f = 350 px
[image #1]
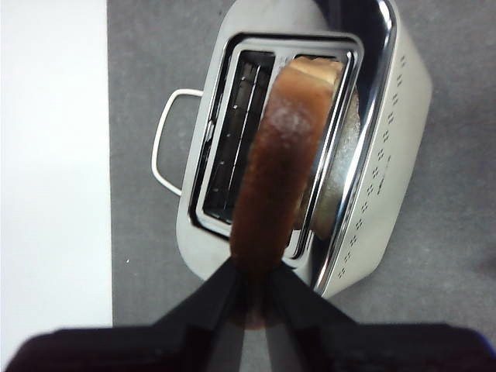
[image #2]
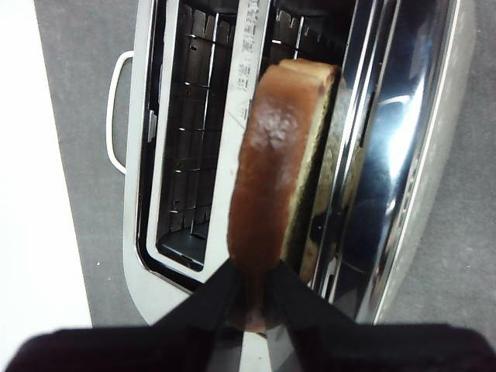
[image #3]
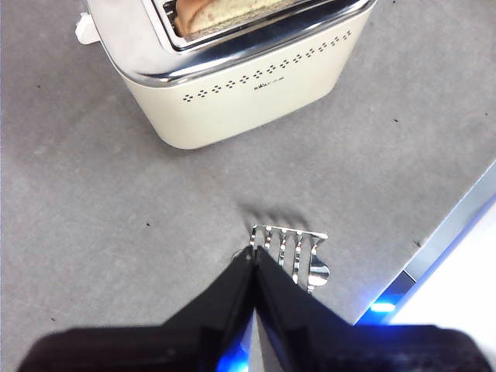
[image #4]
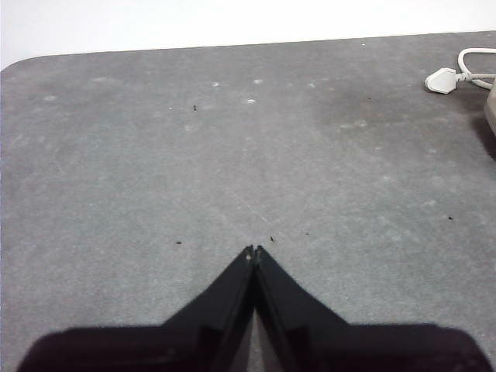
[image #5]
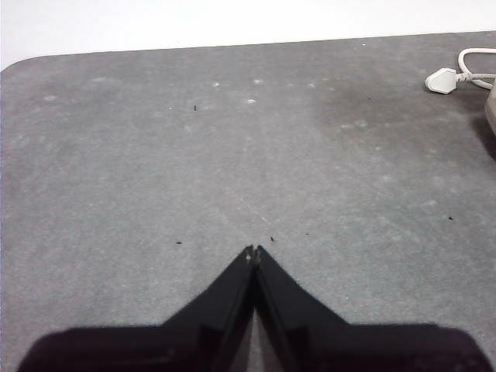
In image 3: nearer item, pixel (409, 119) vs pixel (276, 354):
Pixel (276, 354)
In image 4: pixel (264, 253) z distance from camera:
12.1 cm
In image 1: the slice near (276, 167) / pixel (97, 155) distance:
62.9 cm
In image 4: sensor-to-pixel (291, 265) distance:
25.1 cm
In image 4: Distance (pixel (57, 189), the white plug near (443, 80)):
48.8 cm
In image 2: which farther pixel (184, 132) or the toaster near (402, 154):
Pixel (184, 132)
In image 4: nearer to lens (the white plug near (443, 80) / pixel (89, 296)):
Pixel (89, 296)
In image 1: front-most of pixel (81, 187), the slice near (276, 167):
The slice near (276, 167)
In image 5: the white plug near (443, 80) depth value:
48.3 cm
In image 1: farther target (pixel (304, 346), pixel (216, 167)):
Pixel (216, 167)
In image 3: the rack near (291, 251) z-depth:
43.1 cm
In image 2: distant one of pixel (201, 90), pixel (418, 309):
Pixel (418, 309)
